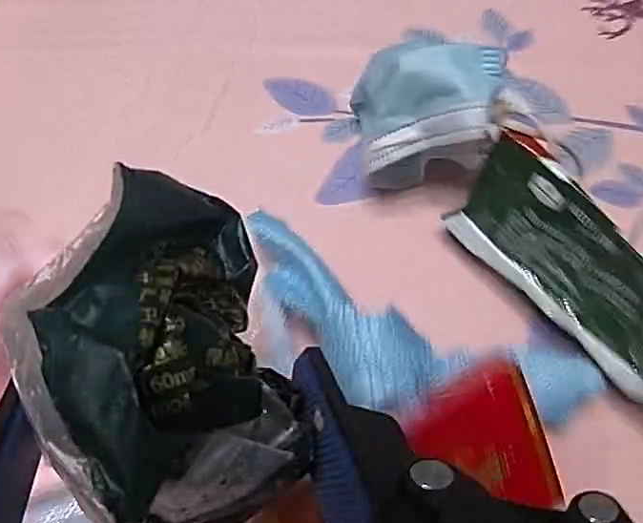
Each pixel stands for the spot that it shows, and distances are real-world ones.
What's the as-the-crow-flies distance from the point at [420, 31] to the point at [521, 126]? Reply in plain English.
The point at [420, 31] and the point at [521, 126] are 13.0 cm apart.
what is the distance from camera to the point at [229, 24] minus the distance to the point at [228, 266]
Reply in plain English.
The range offset of the point at [229, 24] beyond the point at [228, 266] is 24.4 cm.
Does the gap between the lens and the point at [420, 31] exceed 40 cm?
No.
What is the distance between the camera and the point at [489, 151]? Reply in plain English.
The range from the camera to the point at [489, 151] is 22.3 cm.
